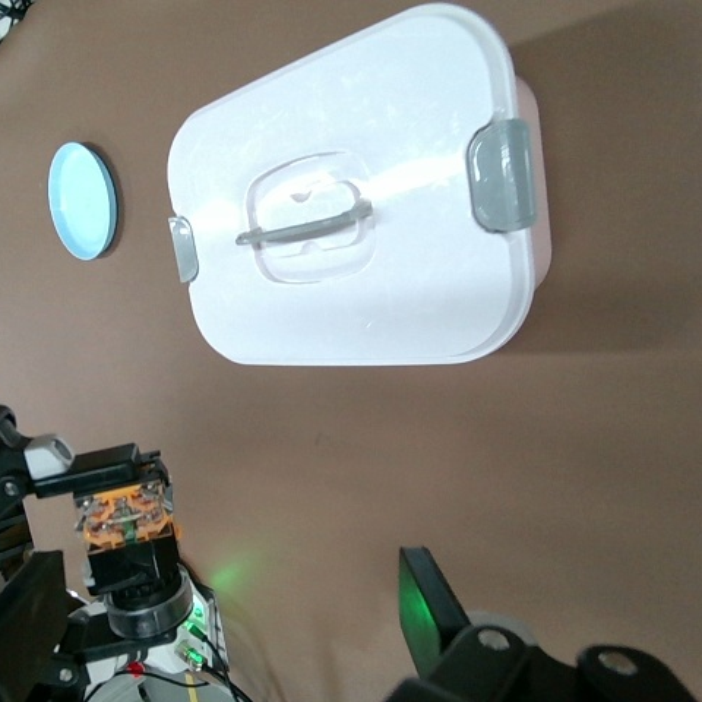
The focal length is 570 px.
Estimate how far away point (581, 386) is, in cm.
49.0
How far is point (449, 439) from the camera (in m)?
0.589
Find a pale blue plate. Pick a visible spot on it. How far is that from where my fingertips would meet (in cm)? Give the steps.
Where the fingertips would meet: at (232, 559), depth ≈ 16.4 cm
Pale blue plate: at (82, 193), depth ≈ 91.9 cm
Ahead = object depth − fingertip depth = 91.9 − 16.4 = 75.5 cm
Right of the fingertips ≈ -29.4 cm
Down from the fingertips ≈ -32.0 cm
Total distance = √(ahead² + right² + down²) = √(75.5² + (-29.4)² + (-32.0)²) = 87.1 cm
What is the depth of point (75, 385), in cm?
112.2
